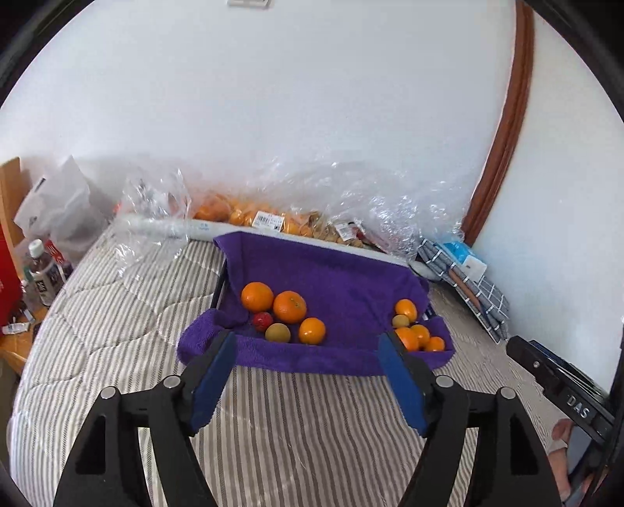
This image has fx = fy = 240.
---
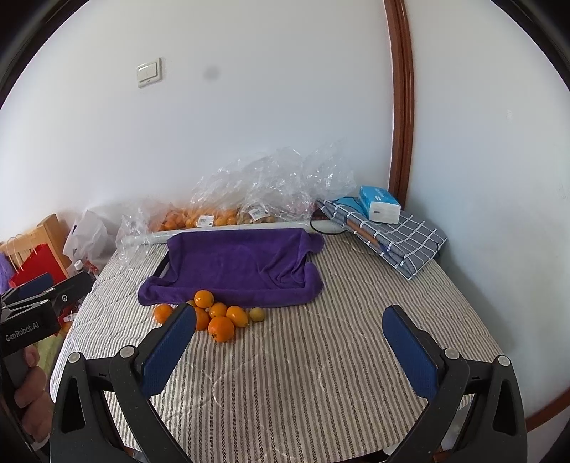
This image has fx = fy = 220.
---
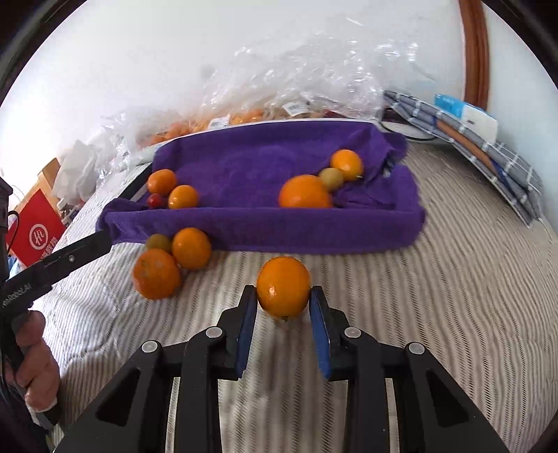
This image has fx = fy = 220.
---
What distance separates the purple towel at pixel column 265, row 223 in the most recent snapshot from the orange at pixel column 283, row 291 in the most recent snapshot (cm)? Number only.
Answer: 5.9
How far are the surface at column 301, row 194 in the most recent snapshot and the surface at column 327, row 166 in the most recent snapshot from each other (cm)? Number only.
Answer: 9.3
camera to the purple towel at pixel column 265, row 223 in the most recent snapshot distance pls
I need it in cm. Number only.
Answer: 15.1
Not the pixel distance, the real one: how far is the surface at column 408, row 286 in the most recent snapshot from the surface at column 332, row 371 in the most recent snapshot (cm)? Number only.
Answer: 9.9
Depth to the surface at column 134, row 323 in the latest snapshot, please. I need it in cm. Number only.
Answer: 13.5
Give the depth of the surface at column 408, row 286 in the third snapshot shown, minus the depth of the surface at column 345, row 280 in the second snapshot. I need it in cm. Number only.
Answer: -29.6
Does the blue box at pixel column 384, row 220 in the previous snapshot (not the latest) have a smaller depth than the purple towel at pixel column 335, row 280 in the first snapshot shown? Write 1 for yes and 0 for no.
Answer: 0
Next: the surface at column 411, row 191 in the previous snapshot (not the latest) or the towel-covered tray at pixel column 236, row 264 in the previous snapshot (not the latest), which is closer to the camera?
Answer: towel-covered tray at pixel column 236, row 264 in the previous snapshot (not the latest)
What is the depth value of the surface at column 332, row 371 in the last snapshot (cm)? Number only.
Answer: 6.4
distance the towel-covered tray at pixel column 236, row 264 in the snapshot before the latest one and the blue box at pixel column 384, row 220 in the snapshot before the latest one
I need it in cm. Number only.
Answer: 39.0
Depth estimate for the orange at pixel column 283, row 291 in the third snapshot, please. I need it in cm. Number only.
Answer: 10.7
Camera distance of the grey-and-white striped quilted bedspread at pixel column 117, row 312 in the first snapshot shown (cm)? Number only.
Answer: 22.3
